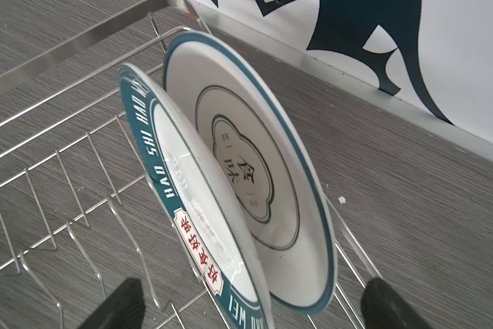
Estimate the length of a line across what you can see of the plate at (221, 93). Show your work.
Physical span: about 14.9 cm
Edge pixels: (190, 32), (329, 300)
Apparent span = sqrt((329 - 190)^2 + (300 - 32)^2) = 302 px
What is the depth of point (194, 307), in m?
0.259
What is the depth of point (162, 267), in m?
0.266
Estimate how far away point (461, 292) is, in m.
0.277
